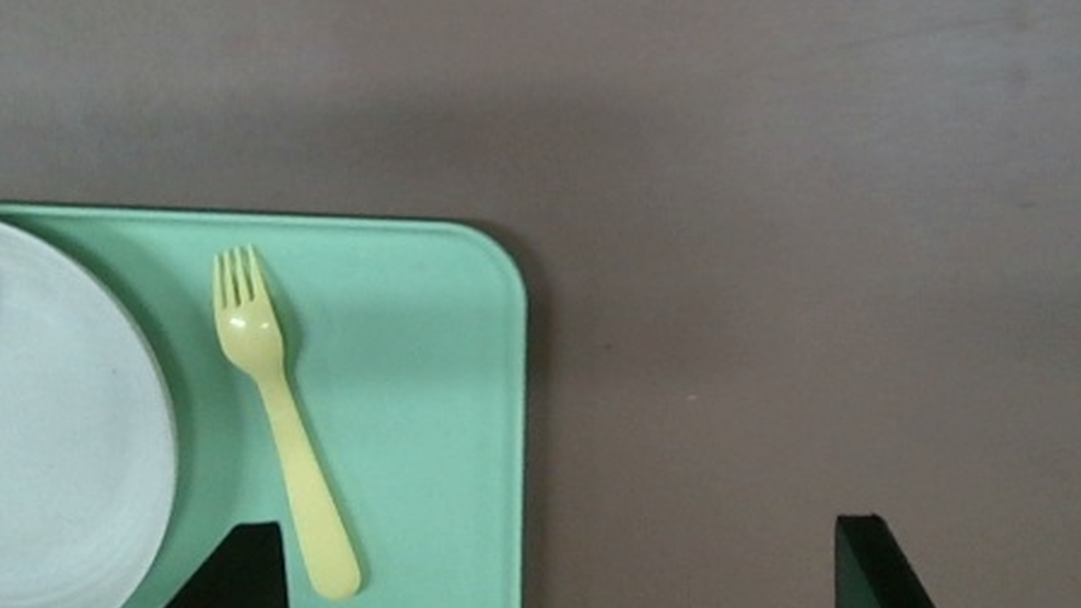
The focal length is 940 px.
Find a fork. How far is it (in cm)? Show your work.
Location: (285, 418)
Opposite edges: (224, 251), (337, 599)
Size in the image = √((337 - 224)² + (599 - 251)²) = 366 px
Actual size ≈ 15.9 cm
Depth = focal length × actual size / size in the image = 940 × 15.9 / 366 = 40.8 cm
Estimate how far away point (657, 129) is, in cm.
37.9
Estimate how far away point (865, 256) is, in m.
0.379
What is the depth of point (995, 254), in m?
0.375
